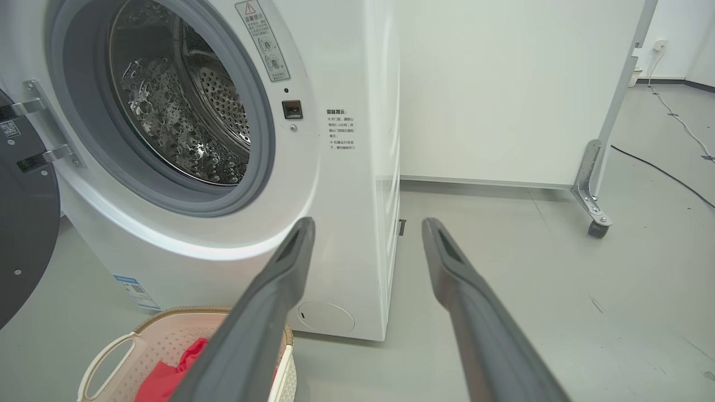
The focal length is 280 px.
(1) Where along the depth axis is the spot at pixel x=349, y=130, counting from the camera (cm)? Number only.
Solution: 28.9
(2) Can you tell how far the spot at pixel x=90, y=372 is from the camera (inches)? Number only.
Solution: 14.0
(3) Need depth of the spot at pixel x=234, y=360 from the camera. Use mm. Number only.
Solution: 54
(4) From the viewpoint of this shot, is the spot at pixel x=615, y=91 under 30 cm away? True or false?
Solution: false
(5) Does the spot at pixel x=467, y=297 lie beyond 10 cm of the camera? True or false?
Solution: false
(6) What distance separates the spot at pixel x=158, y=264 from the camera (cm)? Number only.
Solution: 49.3
